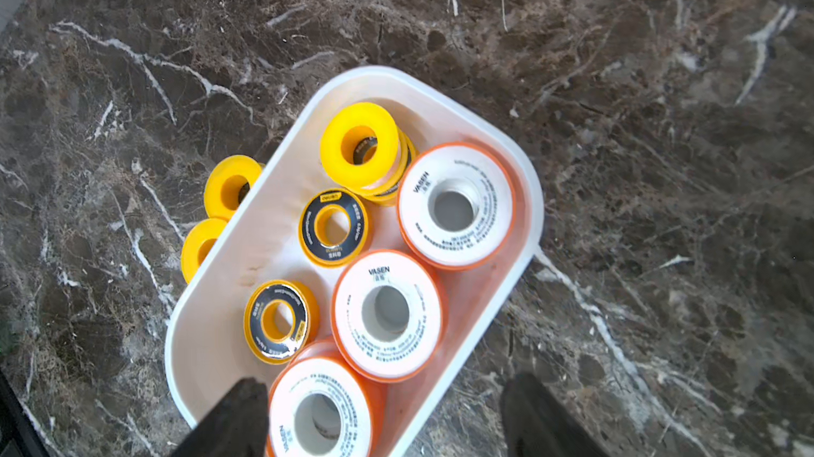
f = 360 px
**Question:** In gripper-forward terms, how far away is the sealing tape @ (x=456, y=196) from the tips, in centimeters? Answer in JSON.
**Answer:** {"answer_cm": 13.5}

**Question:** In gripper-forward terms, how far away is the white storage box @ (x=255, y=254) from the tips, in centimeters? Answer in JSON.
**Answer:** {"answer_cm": 16.0}

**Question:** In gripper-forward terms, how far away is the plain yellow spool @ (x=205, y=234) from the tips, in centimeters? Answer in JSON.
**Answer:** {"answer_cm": 18.0}

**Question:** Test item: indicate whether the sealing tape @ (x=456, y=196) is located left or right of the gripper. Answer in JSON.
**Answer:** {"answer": "right"}

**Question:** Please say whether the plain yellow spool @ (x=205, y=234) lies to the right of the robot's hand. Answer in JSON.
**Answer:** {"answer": false}

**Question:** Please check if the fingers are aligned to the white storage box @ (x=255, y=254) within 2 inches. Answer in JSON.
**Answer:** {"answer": false}

